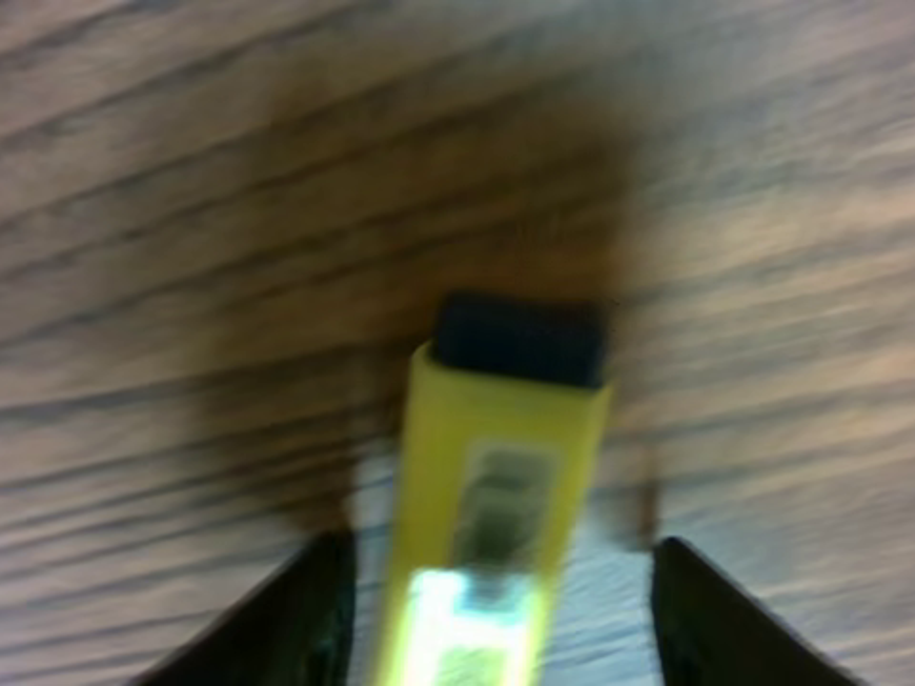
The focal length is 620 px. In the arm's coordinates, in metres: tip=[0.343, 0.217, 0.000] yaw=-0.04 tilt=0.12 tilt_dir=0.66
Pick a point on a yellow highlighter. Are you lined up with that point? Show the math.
Yellow highlighter: pixel (508, 387)
Spot straight below the gripper: (507, 567)
Error right in the image ≈ -0.001 m
Error up in the image ≈ 0.035 m
Image right, in the arm's axes = (cos(yaw), sin(yaw)) = (cos(-0.04), sin(-0.04)) = (0.999, -0.040)
Image up, in the arm's axes = (-sin(yaw), cos(yaw)) = (0.040, 0.999)
Move = error right × image right + error up × image up = -0.001 × (0.999, -0.040) + 0.035 × (0.040, 0.999) = (0.000, 0.035) m
New position = tip + move = (0.343, 0.217) + (0.000, 0.035) = (0.343, 0.252) m
Length of the move = √(0.000² + 0.035²) = 0.035 m
Lined up (within 0.02 m)? 0.035 ≥ 0.02, so no
